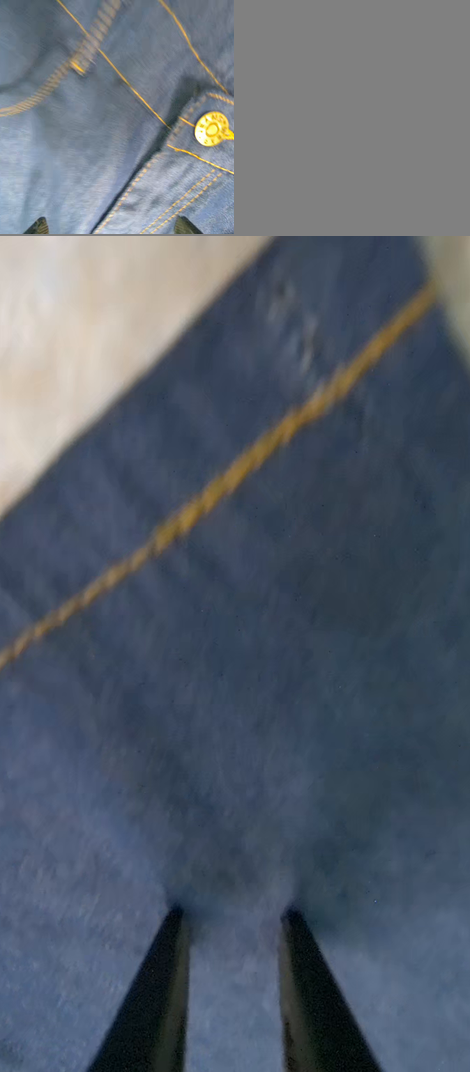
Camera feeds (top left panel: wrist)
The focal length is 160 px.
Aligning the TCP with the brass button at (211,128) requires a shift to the right.
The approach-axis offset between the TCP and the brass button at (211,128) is 3.5 centimetres.
